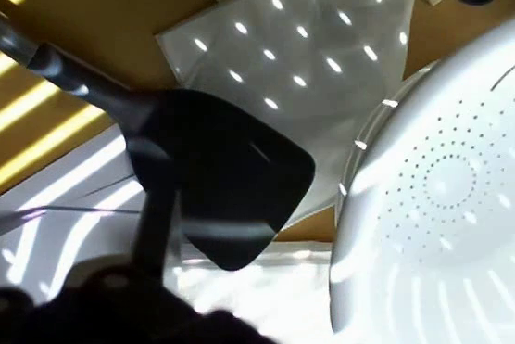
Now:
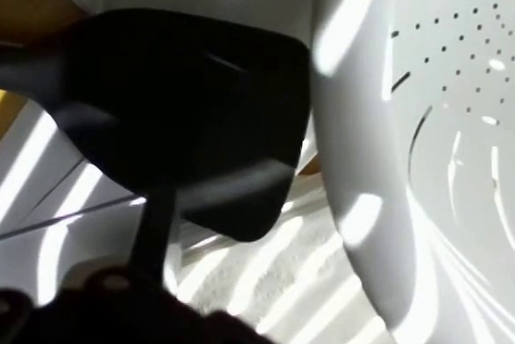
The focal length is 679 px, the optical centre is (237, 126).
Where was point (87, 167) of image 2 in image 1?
[132, 181]
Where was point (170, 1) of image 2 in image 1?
[235, 98]
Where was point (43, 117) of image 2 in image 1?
[118, 138]
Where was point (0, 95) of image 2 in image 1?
[98, 113]
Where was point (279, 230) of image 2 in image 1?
[247, 270]
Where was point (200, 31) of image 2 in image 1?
[251, 127]
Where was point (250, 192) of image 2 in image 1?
[242, 238]
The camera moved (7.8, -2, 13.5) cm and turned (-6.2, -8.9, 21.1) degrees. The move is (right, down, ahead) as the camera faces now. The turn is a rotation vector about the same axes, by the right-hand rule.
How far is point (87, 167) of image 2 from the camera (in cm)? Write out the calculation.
Match in image 1: (132, 181)
Lens distortion: small
With the camera's turn undone = (132, 181) rotated by (6.2, 8.9, -21.1) degrees = (249, 123)
Shift in x = 249 − 87 = 162 px
Pixels from centre = 249 − 237 = 12 px
Depth = (focal length × move right − pixels from centre × move ahead) / shift = (679 × 7.8 − 12 × 13.5) / 162 = (5296.2 − 162) / 162 = 5134.2 / 162 = 31.7 cm
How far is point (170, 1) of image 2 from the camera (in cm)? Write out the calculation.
Match in image 1: (235, 98)
Lens distortion: small
With the camera's turn undone = (235, 98) rotated by (6.2, 8.9, -21.1) degrees = (316, 8)
Shift in x = 316 − 170 = 146 px
Pixels from centre = 316 − 237 = 79 px
Depth = (focal length × move right − pixels from centre × move ahead) / shift = (679 × 7.8 − 79 × 13.5) / 146 = (5296.2 − 1066.5) / 146 = 4229.7 / 146 = 29.0 cm
